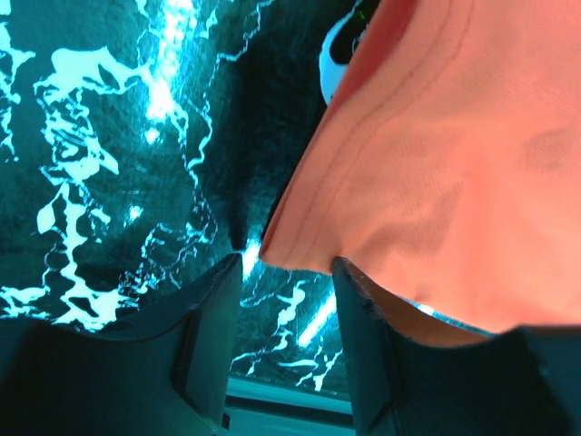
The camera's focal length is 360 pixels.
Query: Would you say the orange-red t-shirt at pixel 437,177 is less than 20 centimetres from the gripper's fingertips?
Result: Yes
